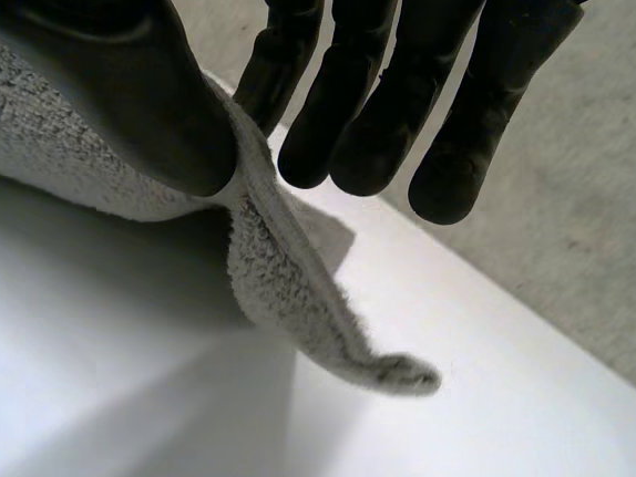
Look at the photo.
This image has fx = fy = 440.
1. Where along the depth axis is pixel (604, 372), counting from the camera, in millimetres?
579 mm
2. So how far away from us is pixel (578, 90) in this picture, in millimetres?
553 mm
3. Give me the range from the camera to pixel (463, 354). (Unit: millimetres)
431 mm
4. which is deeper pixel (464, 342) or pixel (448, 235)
pixel (448, 235)
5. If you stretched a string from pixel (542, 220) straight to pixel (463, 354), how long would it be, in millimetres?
272 mm
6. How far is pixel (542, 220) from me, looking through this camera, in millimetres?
600 mm
